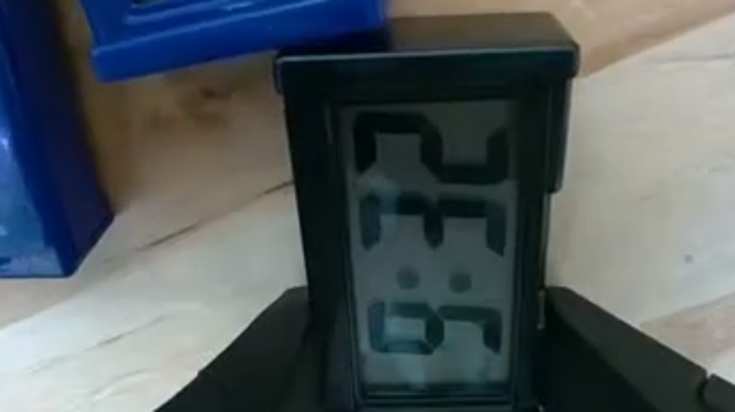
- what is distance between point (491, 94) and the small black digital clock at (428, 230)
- Approximately 0.021 metres.
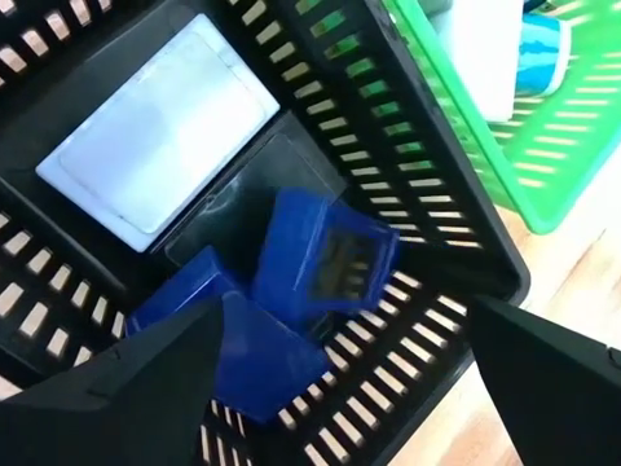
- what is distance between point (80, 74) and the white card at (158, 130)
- Approximately 0.029 metres.
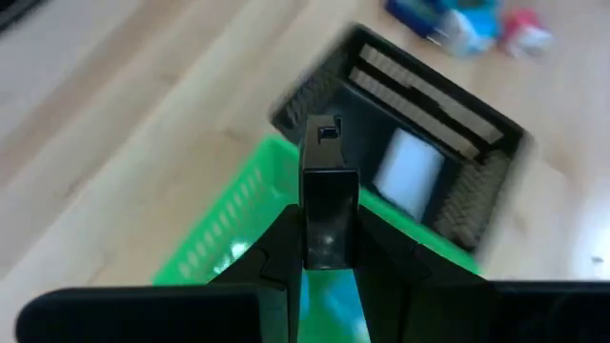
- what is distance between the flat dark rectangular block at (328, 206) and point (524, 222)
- Approximately 0.247 metres.
